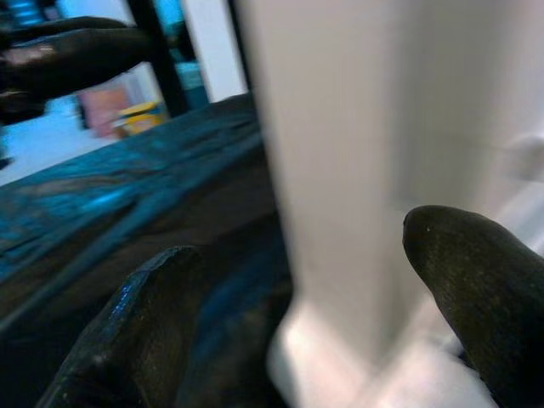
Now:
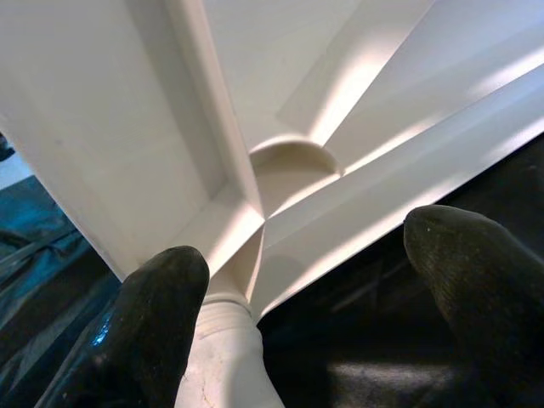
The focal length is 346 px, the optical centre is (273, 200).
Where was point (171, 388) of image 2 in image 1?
on the gripper
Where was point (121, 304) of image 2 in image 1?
on the gripper
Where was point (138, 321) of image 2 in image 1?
on the gripper
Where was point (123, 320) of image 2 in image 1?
on the gripper
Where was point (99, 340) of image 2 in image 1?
on the gripper
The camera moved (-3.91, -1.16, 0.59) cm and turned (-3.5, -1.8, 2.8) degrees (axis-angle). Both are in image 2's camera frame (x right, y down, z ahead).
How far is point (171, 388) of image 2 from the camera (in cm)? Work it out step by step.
Match in image 1: it moves with the camera, so can't triangulate
Depth by eye: about 7.5 cm
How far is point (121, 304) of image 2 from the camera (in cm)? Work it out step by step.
Match in image 1: it moves with the camera, so can't triangulate
Depth by eye: about 6.8 cm
